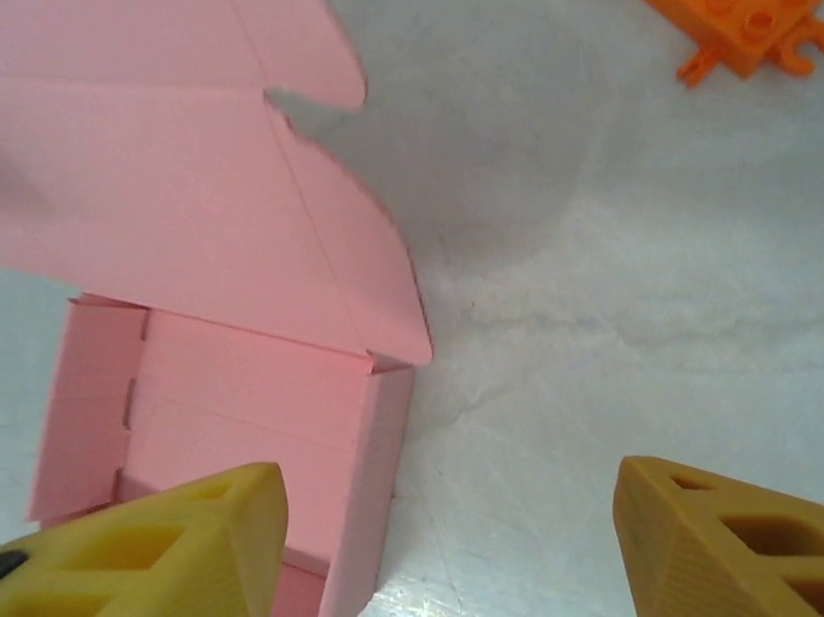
> Using the camera on my hand, how far up or down is the orange toy brick @ column 745, row 3 from where I point? (Unit: centimetres)
up 7.7
> To aim at the curved pink sheet @ column 159, row 17, must I shift up or down in what my camera sees?
up
> Identify whether the curved pink sheet @ column 159, row 17 is left or right of the gripper in the image.
left
> If the hand keeps moving straight where it points, how far until the fingertips are level with the orange toy brick @ column 745, row 3? (Unit: centimetres) Leave out the unit.
14.2
> Say the depth of the curved pink sheet @ column 159, row 17. (Unit: centimetres) Leave out the unit.
11.4
> Must the jaws be moved left so they line up with the orange toy brick @ column 745, row 3?
no
